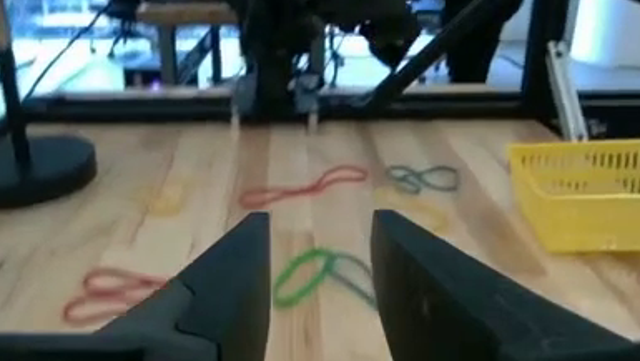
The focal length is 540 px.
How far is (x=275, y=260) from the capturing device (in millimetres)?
446

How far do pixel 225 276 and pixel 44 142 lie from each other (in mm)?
620

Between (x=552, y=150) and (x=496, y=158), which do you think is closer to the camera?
(x=552, y=150)

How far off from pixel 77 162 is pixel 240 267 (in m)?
0.54

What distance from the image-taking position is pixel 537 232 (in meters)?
0.47

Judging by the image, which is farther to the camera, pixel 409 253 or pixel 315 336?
pixel 315 336

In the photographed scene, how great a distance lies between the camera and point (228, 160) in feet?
2.06

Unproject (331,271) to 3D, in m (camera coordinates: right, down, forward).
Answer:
(0.008, 0.071, 0.430)

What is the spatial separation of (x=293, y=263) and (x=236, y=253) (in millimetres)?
359

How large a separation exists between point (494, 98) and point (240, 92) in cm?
37.1

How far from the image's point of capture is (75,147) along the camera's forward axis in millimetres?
594

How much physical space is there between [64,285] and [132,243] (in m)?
0.07

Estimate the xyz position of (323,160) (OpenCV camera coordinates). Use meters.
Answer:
(0.003, -0.024, 0.631)

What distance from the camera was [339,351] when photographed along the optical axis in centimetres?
35.3

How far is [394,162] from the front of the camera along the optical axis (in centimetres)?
62.9

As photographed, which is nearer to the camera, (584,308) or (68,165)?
(584,308)

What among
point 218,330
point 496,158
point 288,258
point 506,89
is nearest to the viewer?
point 218,330

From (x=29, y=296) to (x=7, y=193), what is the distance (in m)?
0.16

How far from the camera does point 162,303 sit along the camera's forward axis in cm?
6.8

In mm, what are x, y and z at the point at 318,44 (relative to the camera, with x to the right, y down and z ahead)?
(-3, -187, 732)

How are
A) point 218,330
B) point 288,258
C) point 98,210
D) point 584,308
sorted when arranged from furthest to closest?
1. point 98,210
2. point 288,258
3. point 584,308
4. point 218,330

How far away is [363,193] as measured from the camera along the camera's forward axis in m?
0.56

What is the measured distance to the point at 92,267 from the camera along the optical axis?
1.404 ft
